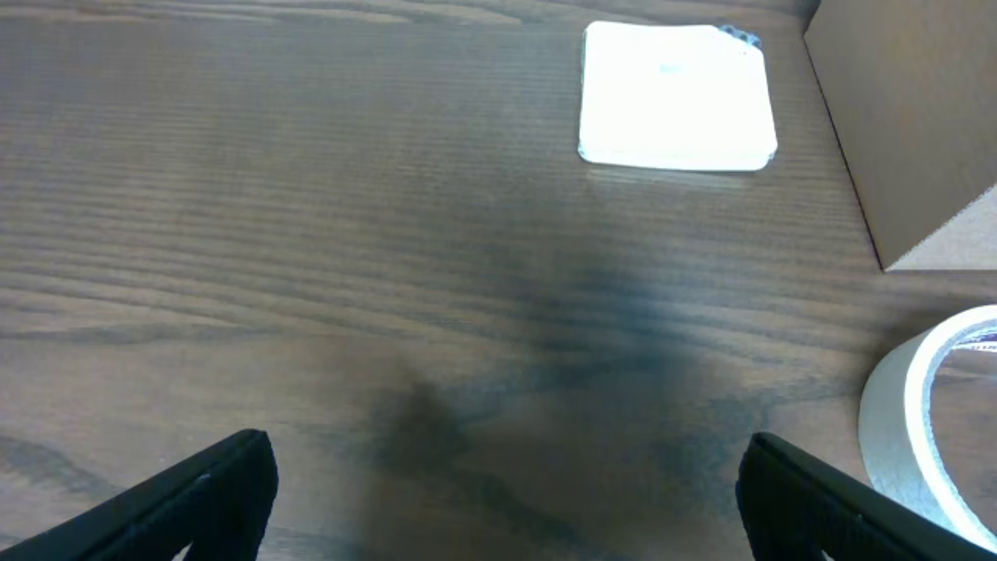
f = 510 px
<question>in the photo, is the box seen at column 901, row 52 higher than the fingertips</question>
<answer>Yes.</answer>
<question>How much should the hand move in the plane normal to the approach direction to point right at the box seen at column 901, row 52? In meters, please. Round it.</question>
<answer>0.15m right / 0.07m up.</answer>
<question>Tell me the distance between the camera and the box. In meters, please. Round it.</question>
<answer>0.18m.</answer>
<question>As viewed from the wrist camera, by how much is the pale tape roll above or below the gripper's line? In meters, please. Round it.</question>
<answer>0.04m down.</answer>
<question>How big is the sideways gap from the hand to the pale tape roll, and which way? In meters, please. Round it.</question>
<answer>0.11m right.</answer>
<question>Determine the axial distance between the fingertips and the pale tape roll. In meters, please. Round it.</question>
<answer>0.04m.</answer>
